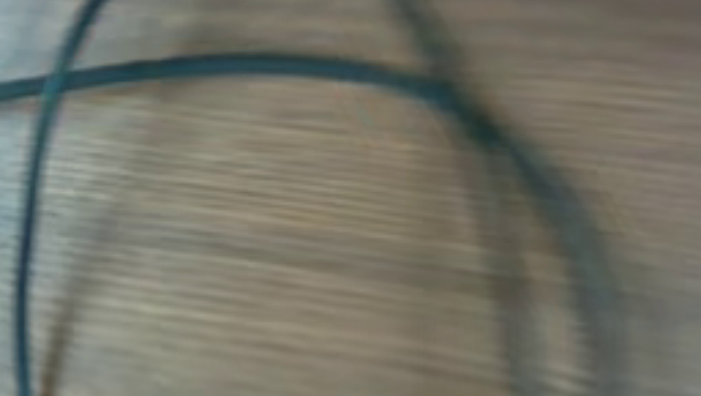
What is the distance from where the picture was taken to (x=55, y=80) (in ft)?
0.658

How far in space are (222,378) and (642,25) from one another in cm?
11.4

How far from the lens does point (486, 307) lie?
200mm

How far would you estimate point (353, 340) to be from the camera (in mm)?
201

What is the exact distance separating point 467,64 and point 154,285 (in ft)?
0.274

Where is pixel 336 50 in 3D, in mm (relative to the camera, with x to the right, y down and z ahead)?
(-4, -31, 199)

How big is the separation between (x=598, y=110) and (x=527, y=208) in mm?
24

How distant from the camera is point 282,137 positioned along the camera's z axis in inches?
7.86

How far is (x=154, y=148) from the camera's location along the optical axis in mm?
201

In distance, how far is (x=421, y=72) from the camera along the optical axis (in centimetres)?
19.8

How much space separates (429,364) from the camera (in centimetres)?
20.1

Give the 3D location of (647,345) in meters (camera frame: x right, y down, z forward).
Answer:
(0.060, 0.031, 0.200)

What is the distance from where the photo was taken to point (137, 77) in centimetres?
20.0

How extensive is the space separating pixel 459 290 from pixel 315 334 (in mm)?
33

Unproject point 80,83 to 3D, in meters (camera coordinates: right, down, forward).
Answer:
(-0.062, -0.027, 0.200)

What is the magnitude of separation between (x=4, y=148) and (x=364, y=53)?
0.086 meters

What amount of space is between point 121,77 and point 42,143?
0.081 feet

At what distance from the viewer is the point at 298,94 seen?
0.199 m
